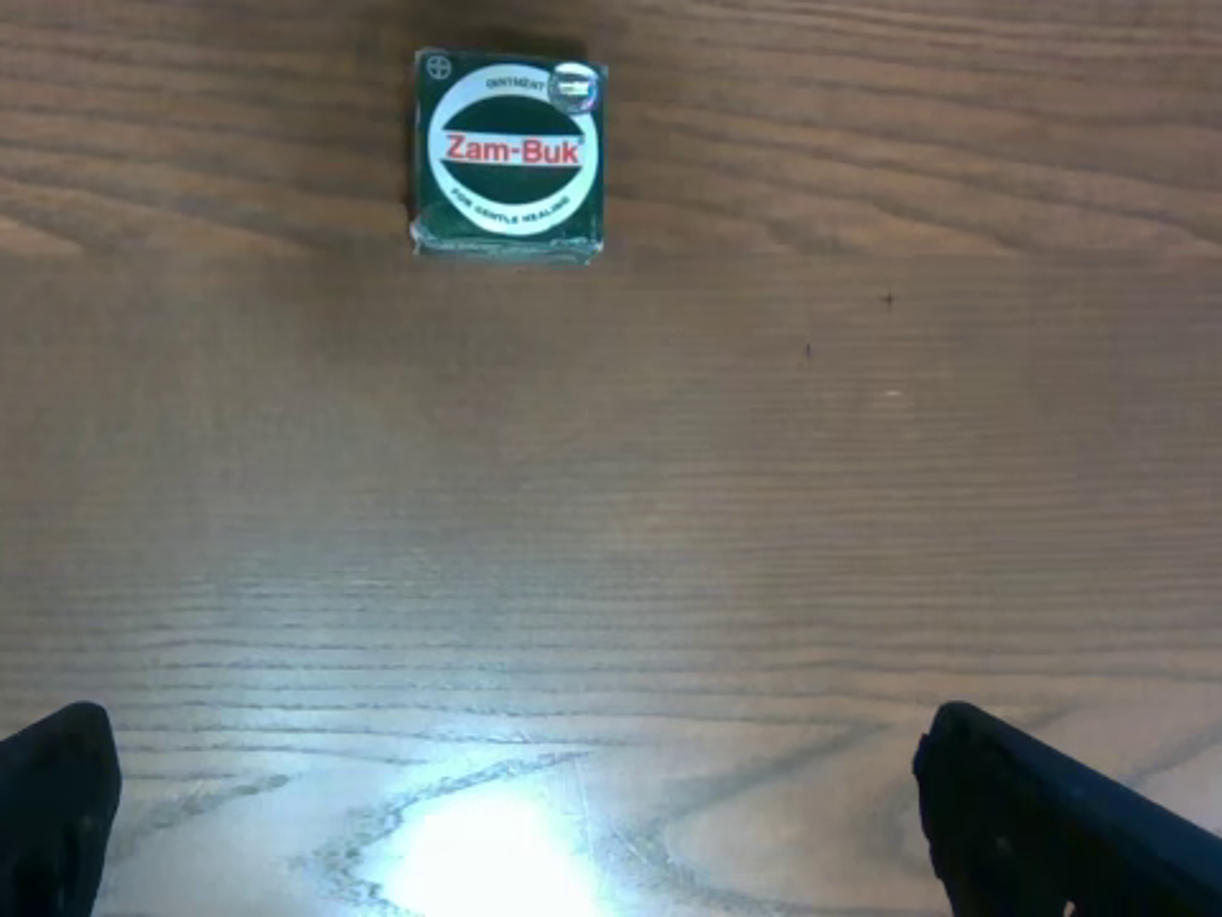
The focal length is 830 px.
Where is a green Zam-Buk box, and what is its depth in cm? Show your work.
Pixel: (510, 110)
Edge pixels: (506, 258), (511, 56)
Size in the image = √((511 − 506)² + (258 − 56)²) = 202 px
Actual size ≈ 6.5 cm
Distance from the camera = focal length × actual size ÷ size in the image = 830 × 6.5 ÷ 202 = 26.7 cm
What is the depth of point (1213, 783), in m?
0.336
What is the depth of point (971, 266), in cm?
31.6
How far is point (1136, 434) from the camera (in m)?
0.327
